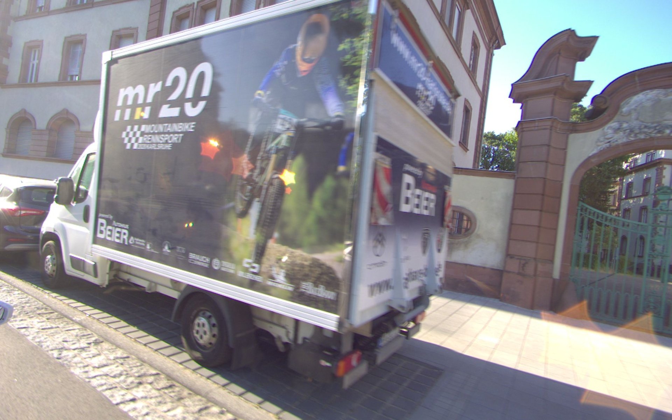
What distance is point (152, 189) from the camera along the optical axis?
11.3 ft

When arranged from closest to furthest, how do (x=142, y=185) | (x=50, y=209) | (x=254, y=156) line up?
(x=254, y=156)
(x=142, y=185)
(x=50, y=209)

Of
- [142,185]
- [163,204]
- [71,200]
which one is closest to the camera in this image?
[163,204]

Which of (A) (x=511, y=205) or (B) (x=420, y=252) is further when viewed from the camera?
(A) (x=511, y=205)

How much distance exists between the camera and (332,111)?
7.87 ft

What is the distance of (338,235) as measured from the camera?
2333 millimetres

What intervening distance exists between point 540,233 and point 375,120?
7046 mm

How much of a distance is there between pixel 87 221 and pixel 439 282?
439 cm

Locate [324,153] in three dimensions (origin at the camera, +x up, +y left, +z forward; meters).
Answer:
(0.44, 0.09, 2.42)

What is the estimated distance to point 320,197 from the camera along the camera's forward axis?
2443 millimetres

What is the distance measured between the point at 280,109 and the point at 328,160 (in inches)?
25.6

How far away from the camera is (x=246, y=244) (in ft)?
9.09

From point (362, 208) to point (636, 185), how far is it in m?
66.4

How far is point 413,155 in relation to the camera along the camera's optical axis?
9.51 ft

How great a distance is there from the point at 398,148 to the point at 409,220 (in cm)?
66

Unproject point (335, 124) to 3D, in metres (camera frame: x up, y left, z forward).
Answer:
(0.62, 0.02, 2.36)

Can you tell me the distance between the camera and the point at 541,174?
7.85 meters

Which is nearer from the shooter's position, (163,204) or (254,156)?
(254,156)

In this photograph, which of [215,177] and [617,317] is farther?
[617,317]

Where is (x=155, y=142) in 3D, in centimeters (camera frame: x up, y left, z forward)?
(74, 181, 345)

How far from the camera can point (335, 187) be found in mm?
2367

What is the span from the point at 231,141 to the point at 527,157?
7.48m

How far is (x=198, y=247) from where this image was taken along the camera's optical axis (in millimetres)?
3057
